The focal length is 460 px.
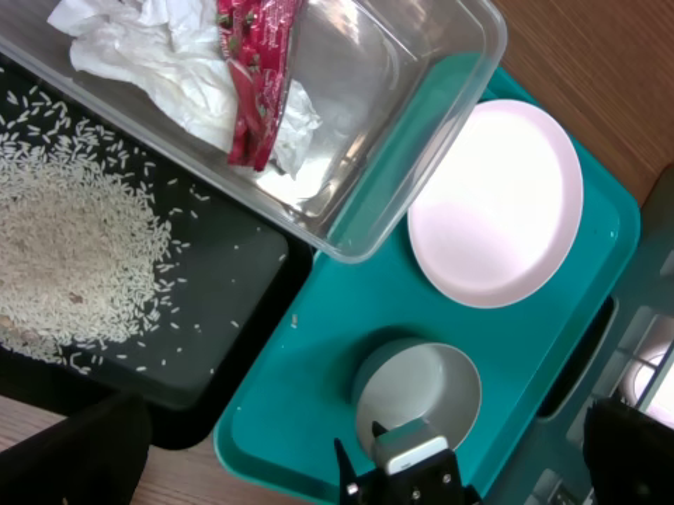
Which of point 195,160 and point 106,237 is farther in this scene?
point 106,237

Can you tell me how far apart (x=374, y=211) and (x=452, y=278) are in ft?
0.47

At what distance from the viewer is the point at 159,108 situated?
30.3 centimetres

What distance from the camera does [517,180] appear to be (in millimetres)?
414

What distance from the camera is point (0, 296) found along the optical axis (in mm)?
325

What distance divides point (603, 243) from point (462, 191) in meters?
0.19

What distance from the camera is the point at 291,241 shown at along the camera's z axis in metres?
0.37

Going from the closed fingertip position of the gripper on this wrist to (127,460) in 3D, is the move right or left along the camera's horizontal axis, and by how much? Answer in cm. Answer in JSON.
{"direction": "left", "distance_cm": 4.6}

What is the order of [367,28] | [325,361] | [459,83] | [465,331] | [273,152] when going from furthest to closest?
1. [465,331]
2. [325,361]
3. [367,28]
4. [273,152]
5. [459,83]

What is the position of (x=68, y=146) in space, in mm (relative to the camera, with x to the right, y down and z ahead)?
(-180, -71, 318)

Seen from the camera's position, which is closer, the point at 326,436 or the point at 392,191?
the point at 392,191

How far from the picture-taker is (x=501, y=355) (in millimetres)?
460

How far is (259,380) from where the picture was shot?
1.280 feet

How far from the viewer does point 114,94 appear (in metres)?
0.29

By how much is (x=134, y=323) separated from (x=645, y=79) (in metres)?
0.53

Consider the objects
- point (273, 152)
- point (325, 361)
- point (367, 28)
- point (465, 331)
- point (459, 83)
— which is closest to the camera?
point (459, 83)

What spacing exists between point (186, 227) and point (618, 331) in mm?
422

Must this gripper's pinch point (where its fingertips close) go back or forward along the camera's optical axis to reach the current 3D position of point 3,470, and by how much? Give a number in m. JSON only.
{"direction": "back", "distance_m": 0.031}

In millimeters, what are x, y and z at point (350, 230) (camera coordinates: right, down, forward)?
(10, -16, 334)

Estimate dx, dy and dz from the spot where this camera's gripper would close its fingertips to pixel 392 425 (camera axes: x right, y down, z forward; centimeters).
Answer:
(4.8, 13.4, 34.2)

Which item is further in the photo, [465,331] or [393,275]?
[465,331]

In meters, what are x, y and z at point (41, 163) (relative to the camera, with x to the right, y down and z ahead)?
(-0.196, -0.059, 0.316)

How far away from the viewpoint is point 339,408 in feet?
1.37

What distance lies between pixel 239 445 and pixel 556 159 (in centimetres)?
38.4

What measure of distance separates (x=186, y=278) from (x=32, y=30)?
0.600ft

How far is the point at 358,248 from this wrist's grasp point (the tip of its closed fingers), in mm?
195

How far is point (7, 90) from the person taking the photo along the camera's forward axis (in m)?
0.30
